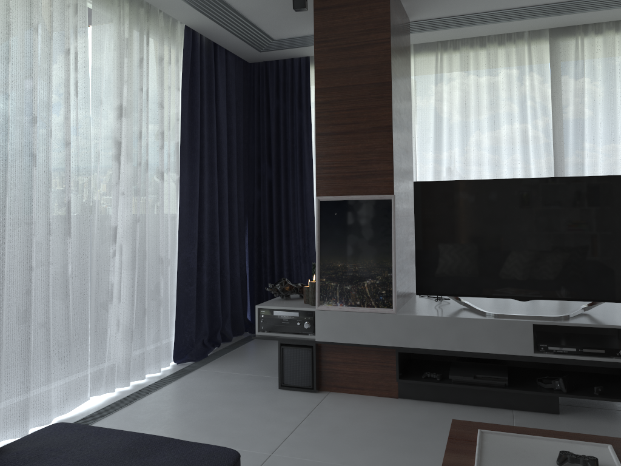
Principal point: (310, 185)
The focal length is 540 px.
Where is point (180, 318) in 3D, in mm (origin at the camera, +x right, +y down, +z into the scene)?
(-975, 997, 4015)

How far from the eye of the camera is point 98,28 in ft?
10.7

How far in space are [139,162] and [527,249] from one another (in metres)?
2.49

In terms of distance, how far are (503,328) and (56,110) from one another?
8.98ft

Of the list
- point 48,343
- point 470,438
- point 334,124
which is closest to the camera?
point 470,438

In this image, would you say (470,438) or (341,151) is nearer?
(470,438)

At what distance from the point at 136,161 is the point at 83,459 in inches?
84.2

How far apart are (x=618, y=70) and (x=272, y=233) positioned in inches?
126

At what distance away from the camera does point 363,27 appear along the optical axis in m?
3.34

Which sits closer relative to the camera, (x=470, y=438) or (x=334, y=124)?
(x=470, y=438)

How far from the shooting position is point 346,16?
338cm

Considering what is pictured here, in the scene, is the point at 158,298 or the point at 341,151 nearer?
the point at 341,151

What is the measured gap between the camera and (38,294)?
2819 mm

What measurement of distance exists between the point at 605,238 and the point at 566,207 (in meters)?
0.26

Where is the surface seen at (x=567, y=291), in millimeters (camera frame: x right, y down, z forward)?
(1455, 601, 3027)

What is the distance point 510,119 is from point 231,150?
2.41 meters

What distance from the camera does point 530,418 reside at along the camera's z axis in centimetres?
284

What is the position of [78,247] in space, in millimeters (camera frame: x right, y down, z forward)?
(-1327, 359, 3065)

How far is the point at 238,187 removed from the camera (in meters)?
4.95

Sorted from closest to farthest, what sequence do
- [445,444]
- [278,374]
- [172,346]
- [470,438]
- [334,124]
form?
[470,438]
[445,444]
[334,124]
[278,374]
[172,346]

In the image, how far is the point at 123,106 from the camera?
3.47 meters

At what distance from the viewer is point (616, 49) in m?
4.21

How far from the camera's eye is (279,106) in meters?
5.10
